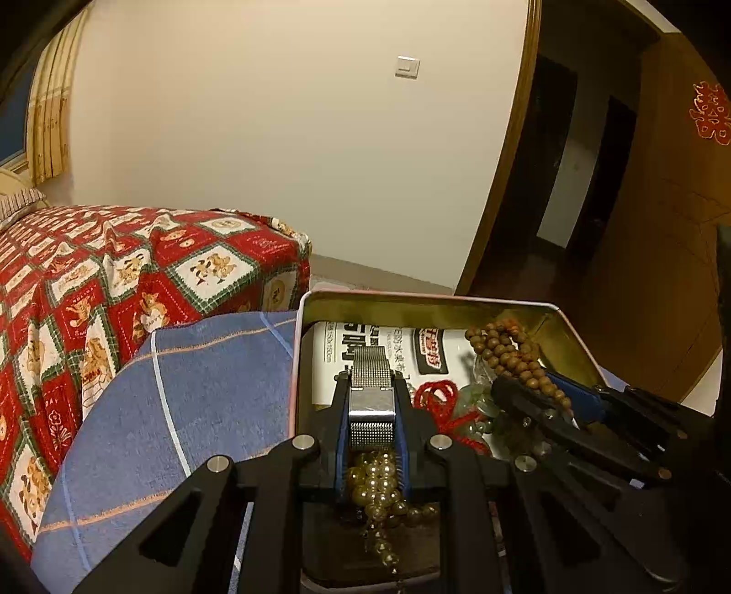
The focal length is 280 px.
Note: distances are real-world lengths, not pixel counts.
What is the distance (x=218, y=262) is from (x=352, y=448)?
0.853 feet

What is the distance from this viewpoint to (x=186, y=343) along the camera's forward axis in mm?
163

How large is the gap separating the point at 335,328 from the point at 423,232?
1107mm

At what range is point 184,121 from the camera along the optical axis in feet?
3.179

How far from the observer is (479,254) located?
1201 millimetres

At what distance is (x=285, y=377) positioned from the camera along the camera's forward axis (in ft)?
0.554

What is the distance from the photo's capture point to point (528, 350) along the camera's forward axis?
0.484 ft

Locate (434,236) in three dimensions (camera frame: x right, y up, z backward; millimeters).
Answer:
(291, 346, -1191)

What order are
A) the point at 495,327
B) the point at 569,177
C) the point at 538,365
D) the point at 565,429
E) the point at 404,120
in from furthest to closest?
the point at 569,177 → the point at 404,120 → the point at 495,327 → the point at 538,365 → the point at 565,429

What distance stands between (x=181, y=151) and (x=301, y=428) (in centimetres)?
165.2

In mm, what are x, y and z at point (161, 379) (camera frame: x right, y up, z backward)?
(-126, -40, -134)

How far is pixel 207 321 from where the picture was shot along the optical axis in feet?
0.609

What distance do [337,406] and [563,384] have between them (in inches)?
4.93

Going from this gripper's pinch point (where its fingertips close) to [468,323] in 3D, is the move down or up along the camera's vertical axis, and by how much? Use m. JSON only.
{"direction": "up", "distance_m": 0.029}

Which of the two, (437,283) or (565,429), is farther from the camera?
(437,283)

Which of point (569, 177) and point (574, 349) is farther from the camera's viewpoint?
point (569, 177)

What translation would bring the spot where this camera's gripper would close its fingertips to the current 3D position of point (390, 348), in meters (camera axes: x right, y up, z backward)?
(0.015, 0.012, -0.056)

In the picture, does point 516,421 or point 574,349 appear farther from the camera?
point 574,349

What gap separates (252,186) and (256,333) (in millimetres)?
1255

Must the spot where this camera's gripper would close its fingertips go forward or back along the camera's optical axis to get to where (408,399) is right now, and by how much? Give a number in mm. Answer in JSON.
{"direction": "back", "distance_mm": 29}

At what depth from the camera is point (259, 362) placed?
172 mm

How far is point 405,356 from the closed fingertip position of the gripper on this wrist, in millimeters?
62

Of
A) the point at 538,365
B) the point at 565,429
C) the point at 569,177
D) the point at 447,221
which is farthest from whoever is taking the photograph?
the point at 569,177

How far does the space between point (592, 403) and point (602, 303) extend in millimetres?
1513

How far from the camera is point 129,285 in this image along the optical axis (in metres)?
0.200

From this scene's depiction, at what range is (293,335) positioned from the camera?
0.199 meters

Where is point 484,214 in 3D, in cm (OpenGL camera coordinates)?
(49.9, 43.2, -108.3)
